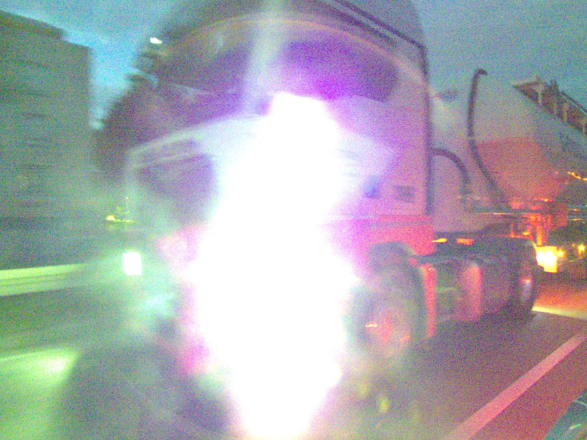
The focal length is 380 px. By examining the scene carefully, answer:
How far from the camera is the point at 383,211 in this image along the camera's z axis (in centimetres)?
326

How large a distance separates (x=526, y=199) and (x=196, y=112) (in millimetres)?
6021

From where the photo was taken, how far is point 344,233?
287 cm

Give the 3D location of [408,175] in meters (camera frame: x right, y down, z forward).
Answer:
(1.03, -0.39, 3.50)

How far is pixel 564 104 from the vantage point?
7109 millimetres

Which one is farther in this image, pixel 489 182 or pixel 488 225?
pixel 488 225

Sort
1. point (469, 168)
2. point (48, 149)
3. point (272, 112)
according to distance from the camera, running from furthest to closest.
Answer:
1. point (48, 149)
2. point (469, 168)
3. point (272, 112)

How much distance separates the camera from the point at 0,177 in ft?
81.7

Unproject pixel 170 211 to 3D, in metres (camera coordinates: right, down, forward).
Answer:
(-1.31, -0.08, 4.02)

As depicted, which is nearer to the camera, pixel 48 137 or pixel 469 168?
pixel 469 168

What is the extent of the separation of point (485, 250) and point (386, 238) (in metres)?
2.87

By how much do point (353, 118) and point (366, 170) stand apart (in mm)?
413

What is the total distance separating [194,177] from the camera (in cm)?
352

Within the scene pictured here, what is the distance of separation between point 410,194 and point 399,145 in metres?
0.47

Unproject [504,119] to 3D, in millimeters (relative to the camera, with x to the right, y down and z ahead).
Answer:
(3238, -1495, 6008)

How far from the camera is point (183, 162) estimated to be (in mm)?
3702

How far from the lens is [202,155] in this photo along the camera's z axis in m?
3.45

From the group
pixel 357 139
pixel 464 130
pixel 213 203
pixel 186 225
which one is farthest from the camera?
pixel 464 130

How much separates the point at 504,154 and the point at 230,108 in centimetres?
496

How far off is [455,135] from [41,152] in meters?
28.8

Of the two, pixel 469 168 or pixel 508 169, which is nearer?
pixel 469 168

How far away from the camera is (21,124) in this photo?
25.6 m

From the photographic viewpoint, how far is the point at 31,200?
22960 millimetres
